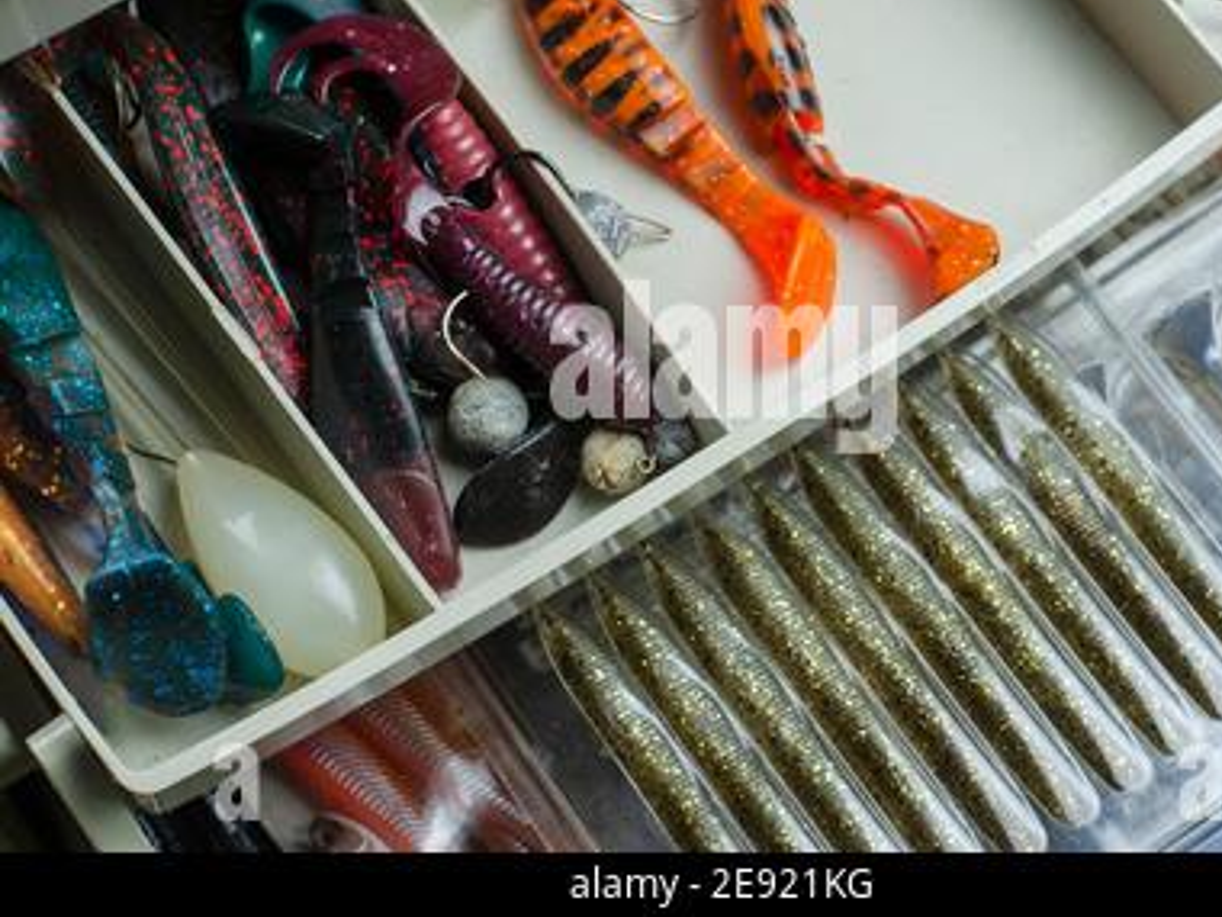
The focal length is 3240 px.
**Question:** length the green glitter soft plastic worm located at (947, 641) please
I need it in cm.
**Answer:** 7.9 cm

